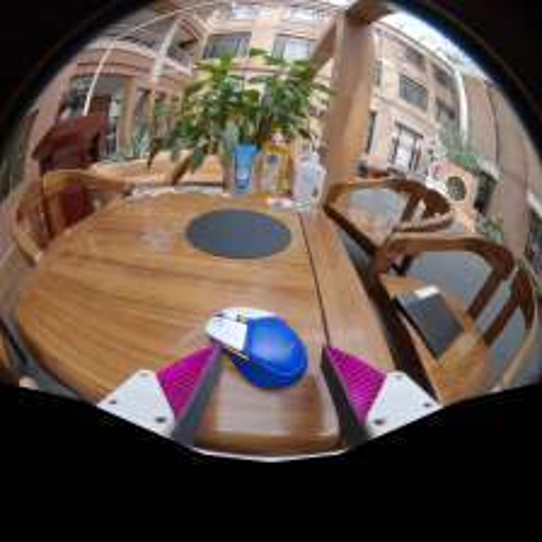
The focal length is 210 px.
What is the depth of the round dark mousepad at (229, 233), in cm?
42.0
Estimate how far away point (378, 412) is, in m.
0.067
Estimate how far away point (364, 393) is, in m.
0.087
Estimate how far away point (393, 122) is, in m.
4.276
